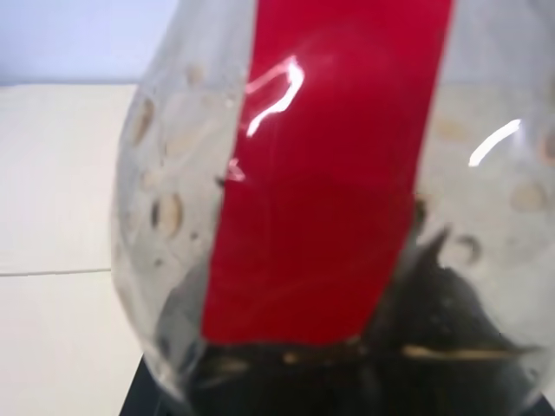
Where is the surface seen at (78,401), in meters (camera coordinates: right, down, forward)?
(-0.091, 0.088, 0.154)

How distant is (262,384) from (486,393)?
0.044 m

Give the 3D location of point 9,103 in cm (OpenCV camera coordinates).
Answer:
(-35.5, -14.1, 44.7)

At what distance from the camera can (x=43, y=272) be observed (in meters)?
0.218

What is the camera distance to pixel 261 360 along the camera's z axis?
7.1 cm

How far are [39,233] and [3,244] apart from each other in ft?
0.073

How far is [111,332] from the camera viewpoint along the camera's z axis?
0.598ft

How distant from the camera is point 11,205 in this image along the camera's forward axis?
27.4cm

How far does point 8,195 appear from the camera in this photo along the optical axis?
11.25 inches

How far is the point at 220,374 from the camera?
0.071m

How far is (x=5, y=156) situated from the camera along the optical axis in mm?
342

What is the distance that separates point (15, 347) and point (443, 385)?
206 millimetres

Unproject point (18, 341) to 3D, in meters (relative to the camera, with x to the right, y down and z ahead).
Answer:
(-0.137, 0.070, 0.178)

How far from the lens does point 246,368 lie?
0.070 metres

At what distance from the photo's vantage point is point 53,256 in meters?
0.228

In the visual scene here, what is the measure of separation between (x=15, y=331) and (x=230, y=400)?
0.589ft
